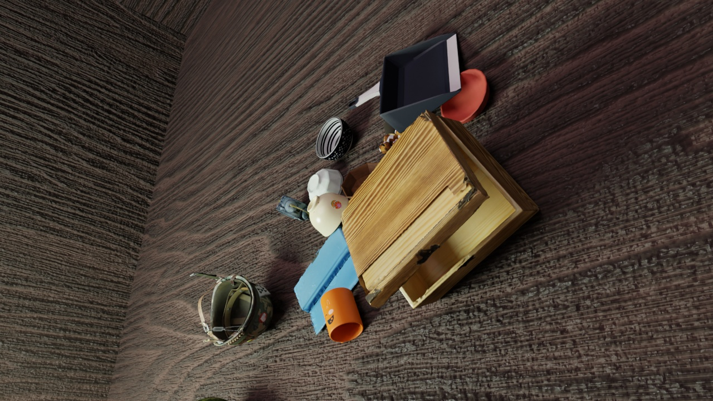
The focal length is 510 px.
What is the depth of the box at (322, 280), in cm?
128.4
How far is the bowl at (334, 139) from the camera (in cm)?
141.1
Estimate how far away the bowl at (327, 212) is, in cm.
132.4
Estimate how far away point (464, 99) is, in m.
1.054
